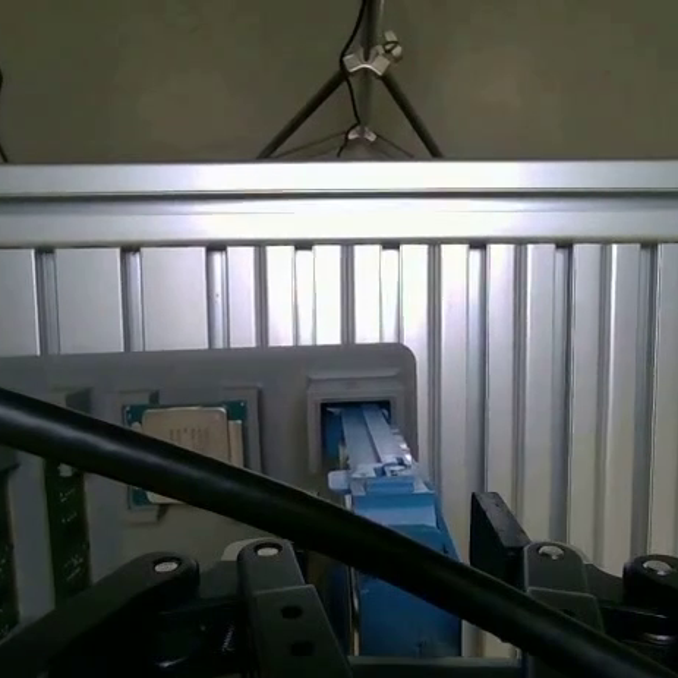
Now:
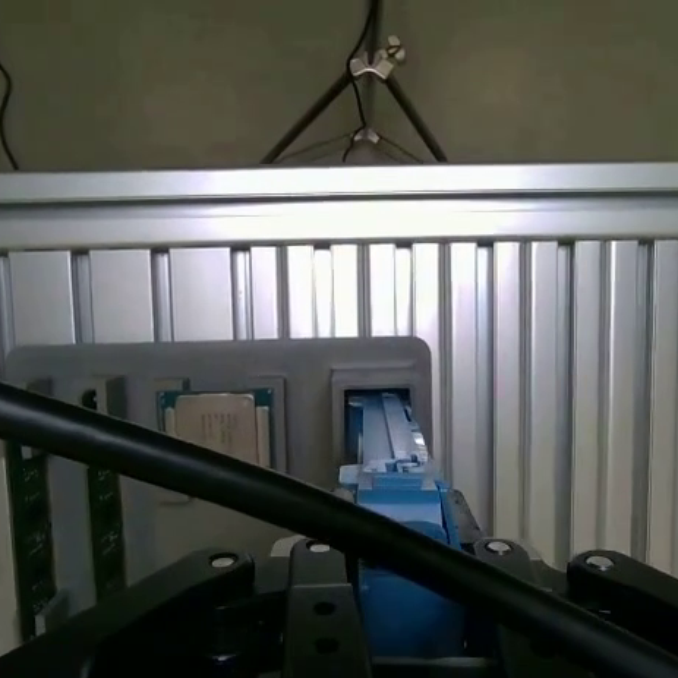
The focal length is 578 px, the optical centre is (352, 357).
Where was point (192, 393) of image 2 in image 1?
[161, 406]
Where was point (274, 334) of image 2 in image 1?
[252, 342]
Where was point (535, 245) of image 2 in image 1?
[531, 247]
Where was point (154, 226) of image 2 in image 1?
[125, 223]
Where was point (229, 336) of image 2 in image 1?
[203, 343]
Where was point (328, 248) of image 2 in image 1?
[310, 248]
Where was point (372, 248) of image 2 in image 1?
[357, 249]
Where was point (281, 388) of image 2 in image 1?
[255, 401]
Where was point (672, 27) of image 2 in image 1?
[675, 27]
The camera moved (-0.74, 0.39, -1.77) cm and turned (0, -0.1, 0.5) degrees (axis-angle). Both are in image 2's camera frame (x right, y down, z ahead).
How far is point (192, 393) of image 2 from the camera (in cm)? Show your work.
In image 1: (161, 406)
Lens distortion: small
Without the rotation = (161, 406) rotated by (0, 0.1, -0.5) degrees = (163, 408)
Disparity in x = 163 - 192 = -29 px
Pixels from centre = 163 - 352 = -189 px
Depth = (focal length × move right - pixels from centre × move ahead) / disparity = (578 × (-0.74) - (-189) × (-1.77)) / (-29) = (-427.72 - 334.53) / (-29) = -762.25 / (-29) = 26.3 cm
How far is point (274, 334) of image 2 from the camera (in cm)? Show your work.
In image 1: (252, 342)
Lens distortion: small
Without the rotation = (252, 342) rotated by (0, 0.1, -0.5) degrees = (253, 343)
Disparity in x = 253 - 274 = -21 px
Pixels from centre = 253 - 352 = -99 px
Depth = (focal length × move right - pixels from centre × move ahead) / disparity = (578 × (-0.74) - (-99) × (-1.77)) / (-21) = (-427.72 - 175.23) / (-21) = -602.95 / (-21) = 28.7 cm
